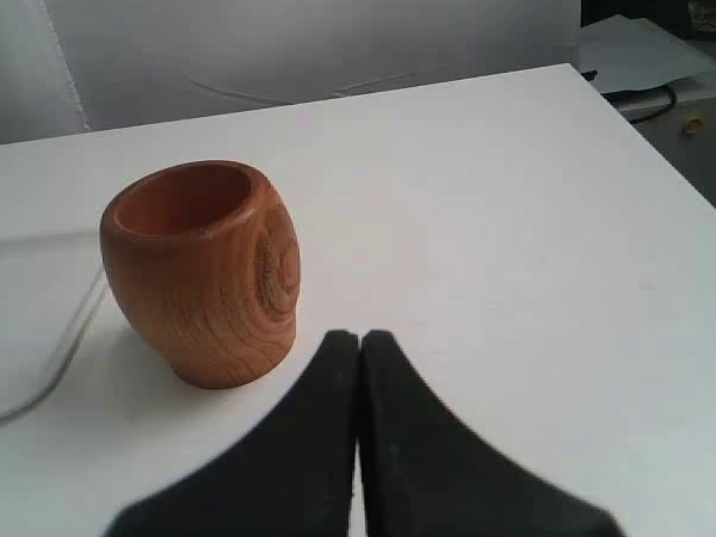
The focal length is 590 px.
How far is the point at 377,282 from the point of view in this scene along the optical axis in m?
0.422

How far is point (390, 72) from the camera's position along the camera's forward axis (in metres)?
0.820

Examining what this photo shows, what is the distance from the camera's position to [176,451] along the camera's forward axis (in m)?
0.327

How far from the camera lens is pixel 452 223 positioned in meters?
0.469

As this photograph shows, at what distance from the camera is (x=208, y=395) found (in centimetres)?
35.6

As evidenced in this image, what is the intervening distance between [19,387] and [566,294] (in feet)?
1.170

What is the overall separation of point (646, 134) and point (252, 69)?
684 millimetres

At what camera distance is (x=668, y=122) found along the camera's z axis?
3.328 ft

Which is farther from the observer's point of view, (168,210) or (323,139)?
(323,139)

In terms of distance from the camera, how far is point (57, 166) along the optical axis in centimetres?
64.5

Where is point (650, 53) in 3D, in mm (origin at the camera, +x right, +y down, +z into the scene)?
(587, -433, 1179)

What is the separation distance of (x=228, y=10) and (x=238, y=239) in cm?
55.1

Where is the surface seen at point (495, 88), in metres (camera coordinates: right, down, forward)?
(0.160, -0.209, 0.680)

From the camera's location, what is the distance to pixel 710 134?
3.393 ft

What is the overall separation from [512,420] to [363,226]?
21.5 centimetres

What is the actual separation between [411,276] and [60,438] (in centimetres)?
24.1

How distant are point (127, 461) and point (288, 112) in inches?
18.55

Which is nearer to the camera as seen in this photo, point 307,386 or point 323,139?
point 307,386

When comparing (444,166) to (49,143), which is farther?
(49,143)

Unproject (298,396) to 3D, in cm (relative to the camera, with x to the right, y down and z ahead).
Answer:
(-0.9, 1.9, 8.9)

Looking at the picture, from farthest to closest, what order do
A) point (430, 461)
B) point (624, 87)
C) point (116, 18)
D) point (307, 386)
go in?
point (624, 87) → point (116, 18) → point (307, 386) → point (430, 461)

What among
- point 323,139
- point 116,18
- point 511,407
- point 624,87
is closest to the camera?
point 511,407

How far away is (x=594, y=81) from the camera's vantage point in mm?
1099
